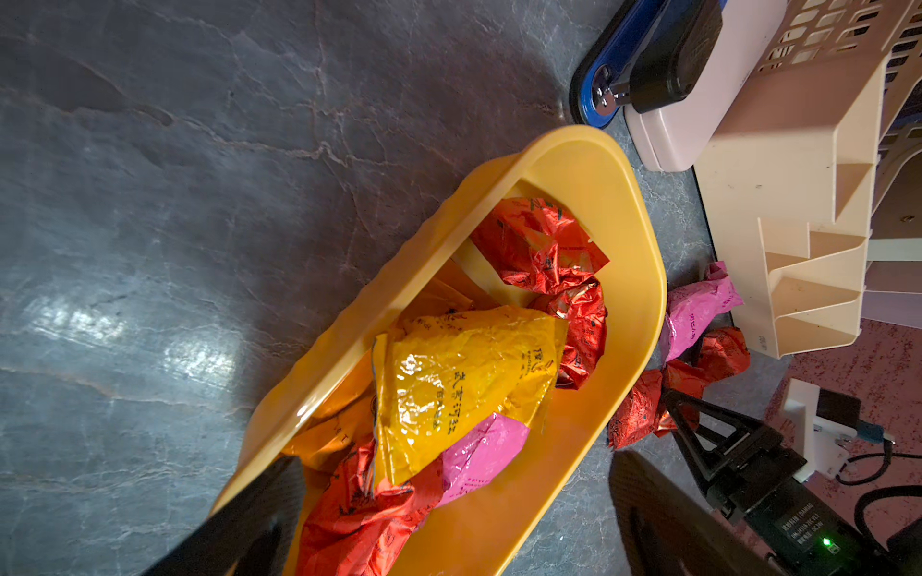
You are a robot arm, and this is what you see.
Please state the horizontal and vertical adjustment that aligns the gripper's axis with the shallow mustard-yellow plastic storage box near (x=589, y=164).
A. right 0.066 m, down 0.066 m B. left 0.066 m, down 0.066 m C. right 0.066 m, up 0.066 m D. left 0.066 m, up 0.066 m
C

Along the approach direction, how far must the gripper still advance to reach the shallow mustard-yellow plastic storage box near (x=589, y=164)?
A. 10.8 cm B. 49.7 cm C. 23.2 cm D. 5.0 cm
A

